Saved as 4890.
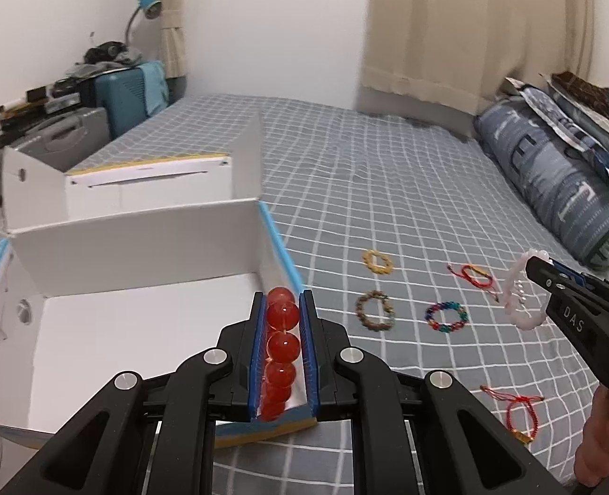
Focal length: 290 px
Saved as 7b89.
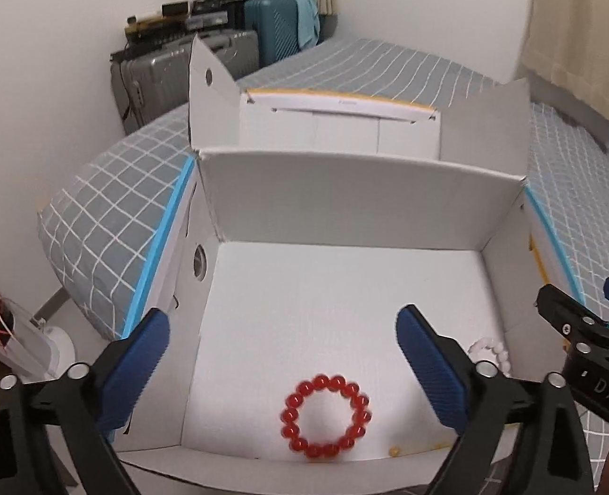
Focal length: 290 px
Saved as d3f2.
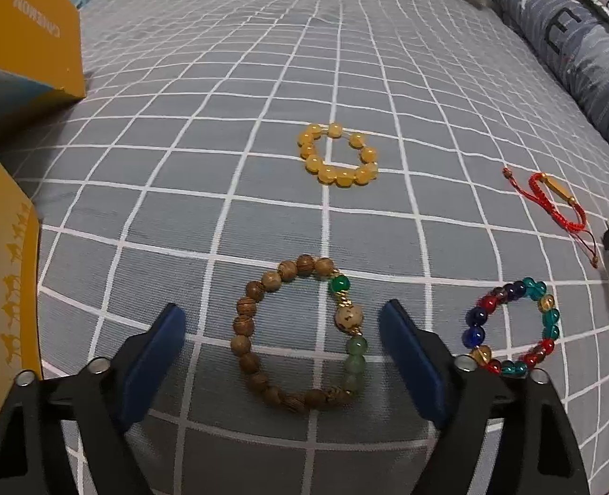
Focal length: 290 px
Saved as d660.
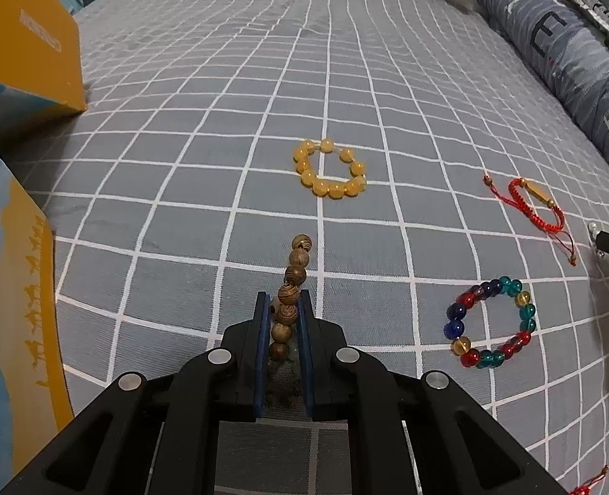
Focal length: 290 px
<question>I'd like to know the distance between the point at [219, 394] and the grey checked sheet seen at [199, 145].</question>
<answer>7.1 inches.</answer>
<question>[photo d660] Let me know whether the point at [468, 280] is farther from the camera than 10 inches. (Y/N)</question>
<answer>N.</answer>
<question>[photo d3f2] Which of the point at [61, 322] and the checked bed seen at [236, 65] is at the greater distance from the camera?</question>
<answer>The checked bed seen at [236, 65].</answer>
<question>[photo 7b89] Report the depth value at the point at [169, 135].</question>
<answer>18.1 inches.</answer>
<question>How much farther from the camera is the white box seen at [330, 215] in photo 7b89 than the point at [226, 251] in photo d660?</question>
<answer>5.4 inches.</answer>
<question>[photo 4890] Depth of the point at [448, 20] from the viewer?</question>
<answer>30.9 inches.</answer>
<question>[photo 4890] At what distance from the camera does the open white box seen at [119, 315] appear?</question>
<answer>12.2 inches.</answer>
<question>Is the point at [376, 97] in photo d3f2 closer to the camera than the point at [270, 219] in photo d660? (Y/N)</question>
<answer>N.</answer>
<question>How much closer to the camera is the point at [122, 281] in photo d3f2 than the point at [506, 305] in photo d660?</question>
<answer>1.3 inches.</answer>
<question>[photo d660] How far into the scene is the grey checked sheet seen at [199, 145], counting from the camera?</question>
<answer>7.7 inches.</answer>
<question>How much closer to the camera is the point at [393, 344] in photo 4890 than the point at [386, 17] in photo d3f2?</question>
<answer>3.7 inches.</answer>
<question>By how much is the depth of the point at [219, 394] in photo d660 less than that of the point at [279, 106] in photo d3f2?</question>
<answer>5.3 inches.</answer>
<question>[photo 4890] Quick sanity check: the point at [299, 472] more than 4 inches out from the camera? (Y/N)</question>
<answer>Y.</answer>
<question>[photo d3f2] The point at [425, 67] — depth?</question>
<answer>11.7 inches.</answer>
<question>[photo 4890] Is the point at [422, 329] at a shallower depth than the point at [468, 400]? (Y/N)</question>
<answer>N.</answer>
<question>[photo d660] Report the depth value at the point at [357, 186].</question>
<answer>7.3 inches.</answer>
